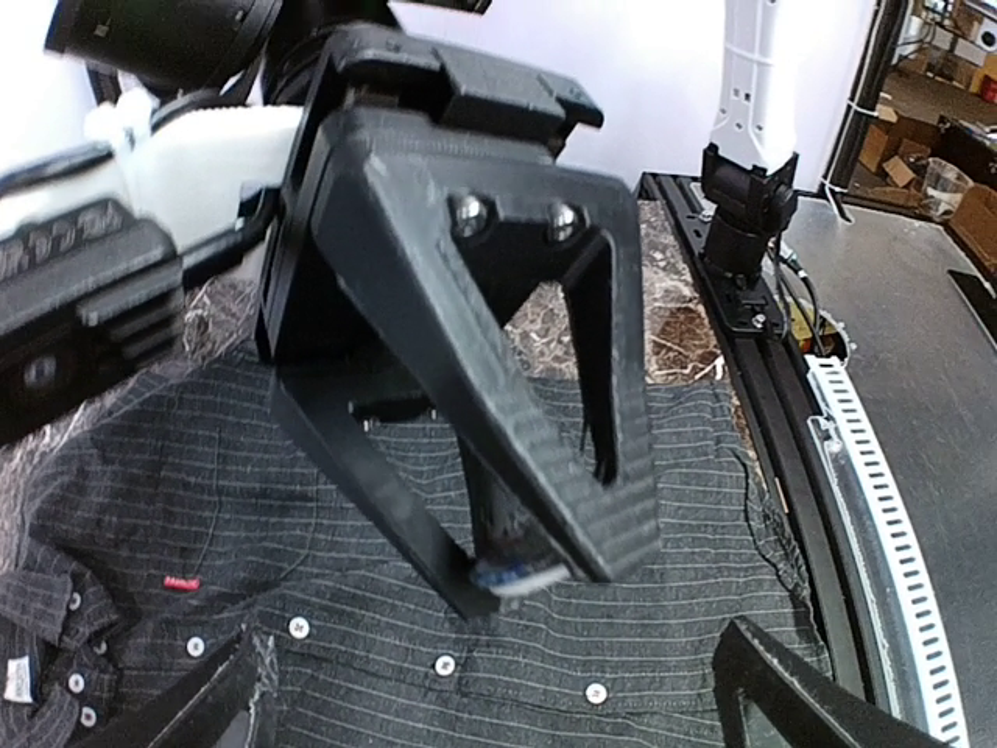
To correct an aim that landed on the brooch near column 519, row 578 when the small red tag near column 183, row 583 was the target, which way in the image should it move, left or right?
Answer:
left
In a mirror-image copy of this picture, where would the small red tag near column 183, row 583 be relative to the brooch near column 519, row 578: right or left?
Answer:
right
